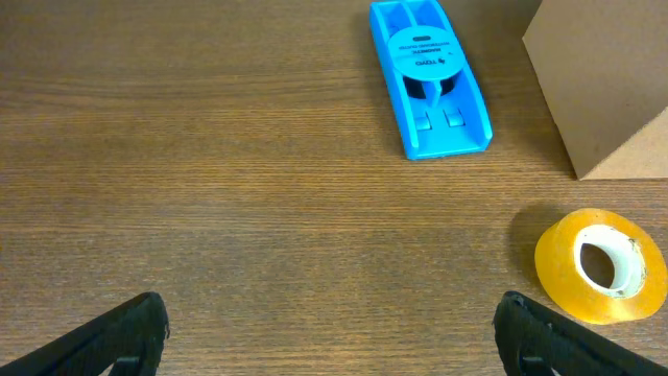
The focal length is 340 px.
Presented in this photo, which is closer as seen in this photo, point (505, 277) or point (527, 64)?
point (505, 277)

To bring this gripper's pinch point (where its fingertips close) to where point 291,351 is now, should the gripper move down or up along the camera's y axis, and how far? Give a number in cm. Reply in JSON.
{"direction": "down", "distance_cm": 4.9}

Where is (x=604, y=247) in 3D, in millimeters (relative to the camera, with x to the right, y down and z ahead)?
(144, 31, 179)

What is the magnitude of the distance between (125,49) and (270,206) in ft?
0.67

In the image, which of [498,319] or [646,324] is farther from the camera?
[646,324]

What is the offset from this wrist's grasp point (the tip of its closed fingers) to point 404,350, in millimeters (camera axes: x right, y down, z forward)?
(36, 47, 74)

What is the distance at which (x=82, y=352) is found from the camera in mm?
65

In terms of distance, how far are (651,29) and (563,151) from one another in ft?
0.26

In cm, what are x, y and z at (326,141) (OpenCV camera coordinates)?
(-0.6, -3.2, 23.2)

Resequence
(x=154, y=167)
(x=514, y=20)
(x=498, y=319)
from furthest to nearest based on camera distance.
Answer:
(x=514, y=20) > (x=154, y=167) > (x=498, y=319)

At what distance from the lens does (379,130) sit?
9.25 inches

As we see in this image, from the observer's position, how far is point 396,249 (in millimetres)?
195

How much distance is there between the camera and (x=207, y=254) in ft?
0.65

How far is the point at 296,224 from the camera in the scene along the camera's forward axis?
0.20 metres

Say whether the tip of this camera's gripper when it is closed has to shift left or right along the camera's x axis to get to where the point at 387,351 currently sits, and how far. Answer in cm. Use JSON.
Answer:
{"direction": "right", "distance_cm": 2.8}

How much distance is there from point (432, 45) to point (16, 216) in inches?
11.63

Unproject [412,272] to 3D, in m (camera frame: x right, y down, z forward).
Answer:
(0.043, 0.046, 0.188)

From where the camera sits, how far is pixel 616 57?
180 mm

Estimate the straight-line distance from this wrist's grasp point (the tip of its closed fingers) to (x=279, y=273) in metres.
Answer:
0.10

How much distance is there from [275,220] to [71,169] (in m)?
0.15

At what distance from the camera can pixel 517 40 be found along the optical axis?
27.3 centimetres

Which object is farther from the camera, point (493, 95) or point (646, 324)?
point (493, 95)

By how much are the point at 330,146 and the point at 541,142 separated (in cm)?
14.1

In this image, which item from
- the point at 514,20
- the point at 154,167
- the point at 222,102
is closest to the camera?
the point at 154,167

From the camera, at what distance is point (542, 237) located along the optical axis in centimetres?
18.6

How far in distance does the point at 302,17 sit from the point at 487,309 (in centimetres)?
26.8

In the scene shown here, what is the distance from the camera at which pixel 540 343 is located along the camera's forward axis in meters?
0.08
